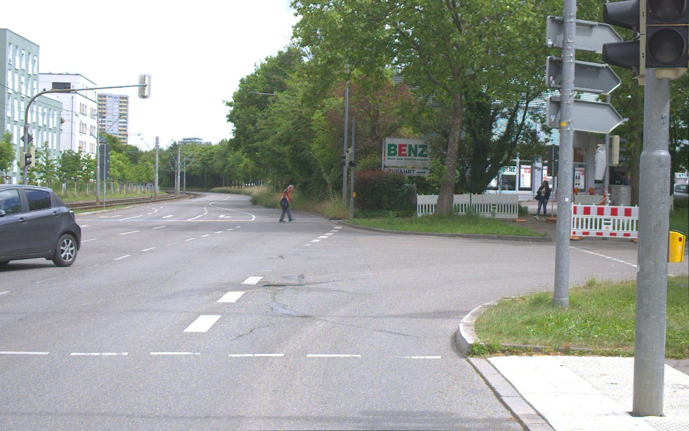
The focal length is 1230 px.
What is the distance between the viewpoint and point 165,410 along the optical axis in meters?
8.59

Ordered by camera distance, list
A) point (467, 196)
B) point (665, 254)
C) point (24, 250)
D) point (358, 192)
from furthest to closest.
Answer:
point (358, 192) > point (467, 196) > point (665, 254) > point (24, 250)

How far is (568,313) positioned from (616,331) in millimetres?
1431

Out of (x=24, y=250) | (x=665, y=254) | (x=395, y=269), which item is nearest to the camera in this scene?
(x=24, y=250)

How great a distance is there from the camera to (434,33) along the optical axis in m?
50.7

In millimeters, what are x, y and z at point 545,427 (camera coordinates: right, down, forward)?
(1300, 1367, 7840)

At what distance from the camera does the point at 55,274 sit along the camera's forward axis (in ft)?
67.7

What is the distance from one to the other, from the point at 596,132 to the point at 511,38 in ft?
93.0

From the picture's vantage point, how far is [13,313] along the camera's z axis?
14567 millimetres

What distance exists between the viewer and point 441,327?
1350 cm

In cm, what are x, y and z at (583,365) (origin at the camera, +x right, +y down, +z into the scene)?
(209, 132, 1063)

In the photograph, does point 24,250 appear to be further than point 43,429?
Yes

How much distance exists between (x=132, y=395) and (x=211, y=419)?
1118 millimetres

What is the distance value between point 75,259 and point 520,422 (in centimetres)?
1543

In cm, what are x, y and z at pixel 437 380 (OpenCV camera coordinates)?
(77, 135, 992)

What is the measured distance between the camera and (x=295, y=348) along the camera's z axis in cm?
1174

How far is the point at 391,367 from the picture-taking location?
35.0 feet

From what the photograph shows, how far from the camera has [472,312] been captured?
15.1m

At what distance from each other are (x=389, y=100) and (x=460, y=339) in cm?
3894

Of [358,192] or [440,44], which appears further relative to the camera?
[358,192]

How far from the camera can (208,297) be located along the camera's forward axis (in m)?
16.2

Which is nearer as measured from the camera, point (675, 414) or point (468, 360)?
point (675, 414)

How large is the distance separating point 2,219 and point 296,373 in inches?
468
